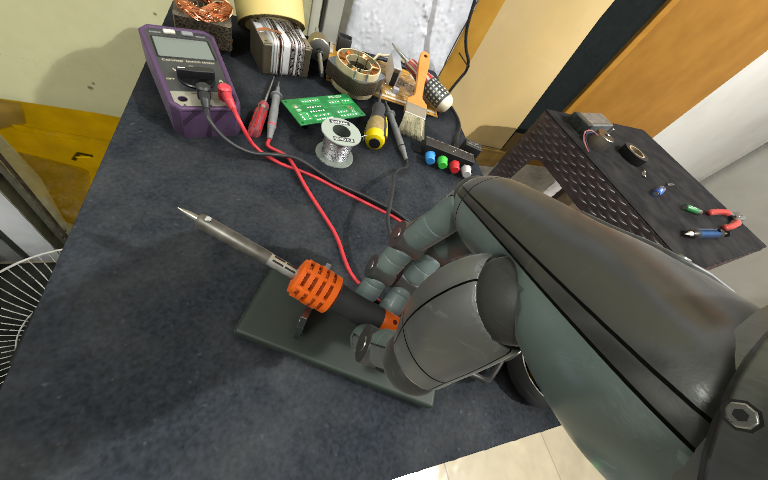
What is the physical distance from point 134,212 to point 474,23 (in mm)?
619

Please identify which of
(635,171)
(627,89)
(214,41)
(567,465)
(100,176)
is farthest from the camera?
(567,465)

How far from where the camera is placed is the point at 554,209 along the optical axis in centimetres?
8.9

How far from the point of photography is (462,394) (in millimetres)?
239

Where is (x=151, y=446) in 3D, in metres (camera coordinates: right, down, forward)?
(-0.125, 0.111, 0.160)

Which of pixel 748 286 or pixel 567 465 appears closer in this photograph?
pixel 567 465

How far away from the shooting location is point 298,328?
18.9 cm

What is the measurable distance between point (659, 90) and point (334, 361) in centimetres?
112.7

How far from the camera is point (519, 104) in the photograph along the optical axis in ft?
2.47

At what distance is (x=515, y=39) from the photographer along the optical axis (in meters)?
0.60

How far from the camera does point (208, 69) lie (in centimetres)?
27.8

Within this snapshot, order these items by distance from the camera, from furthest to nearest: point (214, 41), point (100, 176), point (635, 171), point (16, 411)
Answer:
1. point (635, 171)
2. point (214, 41)
3. point (100, 176)
4. point (16, 411)

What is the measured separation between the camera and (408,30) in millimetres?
541

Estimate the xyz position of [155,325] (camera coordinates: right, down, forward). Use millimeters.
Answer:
(-145, 54, 190)

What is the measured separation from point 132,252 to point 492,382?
0.29 m

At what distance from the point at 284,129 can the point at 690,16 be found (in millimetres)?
919

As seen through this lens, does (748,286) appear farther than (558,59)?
Yes

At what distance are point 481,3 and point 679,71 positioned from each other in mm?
656

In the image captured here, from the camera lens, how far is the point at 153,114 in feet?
0.91

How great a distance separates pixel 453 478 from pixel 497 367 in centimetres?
83.7

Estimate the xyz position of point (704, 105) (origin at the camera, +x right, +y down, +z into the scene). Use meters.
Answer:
(1.016, -0.426, 0.948)

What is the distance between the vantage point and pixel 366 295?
0.20 metres

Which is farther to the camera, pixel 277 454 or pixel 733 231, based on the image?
pixel 733 231
